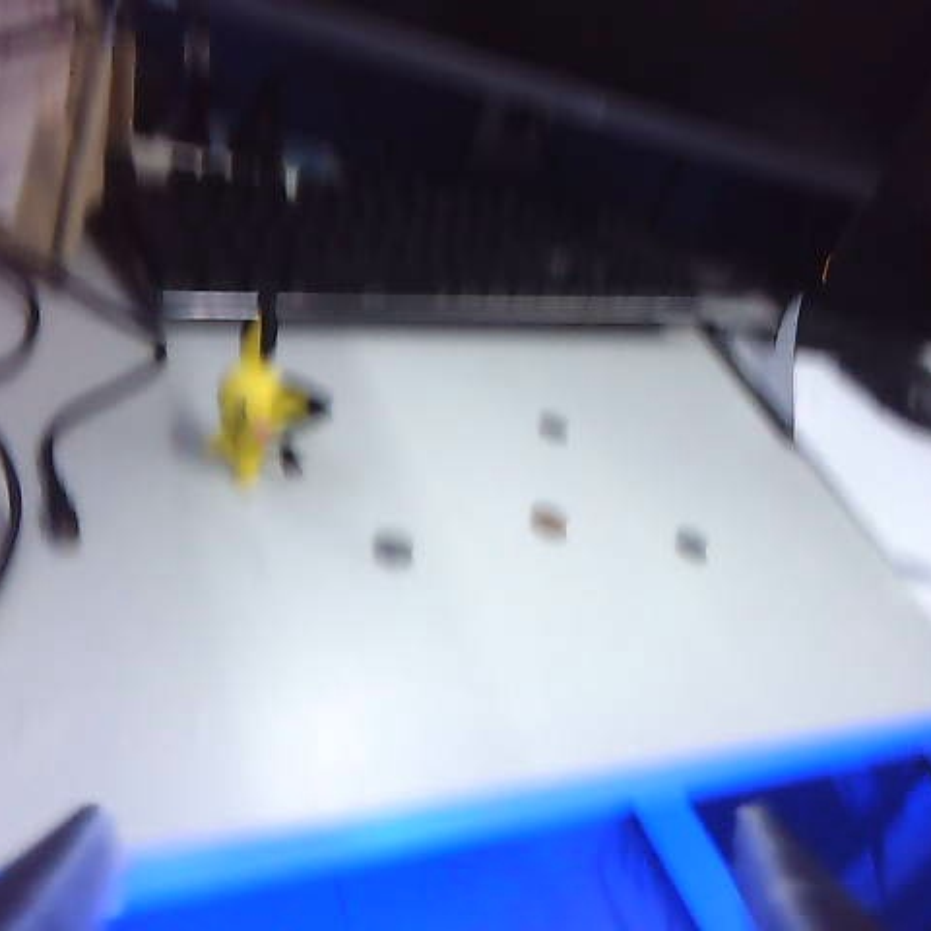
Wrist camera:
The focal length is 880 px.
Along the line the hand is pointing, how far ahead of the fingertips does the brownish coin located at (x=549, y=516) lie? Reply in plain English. Depth-wise, along the approach, the brownish coin located at (x=549, y=516) lies in front of the fingers by 32.5 cm.
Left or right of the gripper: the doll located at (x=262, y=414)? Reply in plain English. In this image, the doll located at (x=262, y=414) sits on the gripper's left.
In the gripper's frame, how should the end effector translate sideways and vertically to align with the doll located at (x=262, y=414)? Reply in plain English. The in-plane displacement from the gripper axis to the doll located at (x=262, y=414) amounts to 9.7 cm to the left and 8.4 cm down.
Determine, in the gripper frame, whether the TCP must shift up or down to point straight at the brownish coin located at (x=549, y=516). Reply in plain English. To aim directly at the brownish coin located at (x=549, y=516), the end effector must shift, in its own frame, down.
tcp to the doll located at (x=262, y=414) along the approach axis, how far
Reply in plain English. Along where the gripper points, the separation between its tips and the doll located at (x=262, y=414) is 27.6 cm.
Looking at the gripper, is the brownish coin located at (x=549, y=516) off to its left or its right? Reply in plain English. Aligning the TCP with the brownish coin located at (x=549, y=516) requires a shift to the right.
